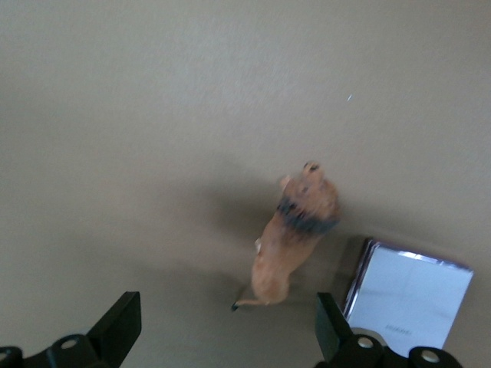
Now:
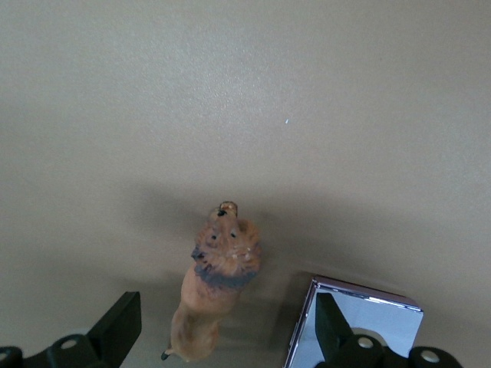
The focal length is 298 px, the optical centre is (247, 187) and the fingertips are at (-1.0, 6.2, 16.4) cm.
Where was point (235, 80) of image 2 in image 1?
[303, 60]
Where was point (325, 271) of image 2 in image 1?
[381, 234]
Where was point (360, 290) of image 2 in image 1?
[414, 251]
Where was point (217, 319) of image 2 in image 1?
[294, 267]
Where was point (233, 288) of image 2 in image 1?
[319, 233]
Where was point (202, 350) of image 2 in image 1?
[281, 294]
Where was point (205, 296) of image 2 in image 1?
[289, 243]
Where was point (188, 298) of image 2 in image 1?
[271, 247]
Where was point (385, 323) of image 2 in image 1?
[436, 281]
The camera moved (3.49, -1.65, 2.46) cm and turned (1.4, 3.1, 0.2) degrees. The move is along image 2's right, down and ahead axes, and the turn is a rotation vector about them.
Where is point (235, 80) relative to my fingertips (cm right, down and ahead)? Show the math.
Match in image 1: (303, 60)
Lens distortion: small
With the camera's turn undone = (303, 60) rotated by (-1.4, -3.1, -0.2) degrees = (286, 69)
Disparity in x = 286 - 235 = 51 px
Pixels from centre = 286 - 247 = 39 px
Depth = (focal length × move right - pixels from centre × move ahead) / disparity = (298 × 3.49 - 39 × 2.46) / 51 = (1040.02 - 95.94) / 51 = 944.08 / 51 = 18.5 cm
Right of the camera = (x - centre x) × depth / focal length = (235 - 247) × 18.5 / 298 = -0.7 cm
Down from the camera = (y - centre y) × depth / focal length = (80 - 187) × 18.5 / 298 = -6.6 cm
Offset = (right, down, depth) - fingertips = (-0.7, -6.6, 18.5) - (-1.0, 6.2, 16.4) = (0.3, -12.8, 2.1) cm
Would the fingertips close on that exact spot? no
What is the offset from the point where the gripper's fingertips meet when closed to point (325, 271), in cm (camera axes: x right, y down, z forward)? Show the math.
Match in image 1: (381, 234)
Lens distortion: small
With the camera's turn undone = (381, 234) rotated by (-1.4, -3.1, -0.2) degrees = (363, 240)
Disparity in x = 363 - 325 = 38 px
Pixels from centre = 363 - 247 = 116 px
Depth = (focal length × move right - pixels from centre × move ahead) / disparity = (298 × 3.49 - 116 × 2.46) / 38 = (1040.02 - 285.36) / 38 = 754.66 / 38 = 19.9 cm
Right of the camera = (x - centre x) × depth / focal length = (325 - 247) × 19.9 / 298 = 5.2 cm
Down from the camera = (y - centre y) × depth / focal length = (271 - 187) × 19.9 / 298 = 5.6 cm
Offset = (right, down, depth) - fingertips = (5.2, 5.6, 19.9) - (-1.0, 6.2, 16.4) = (6.2, -0.6, 3.5) cm
Would the fingertips close on that exact spot? no
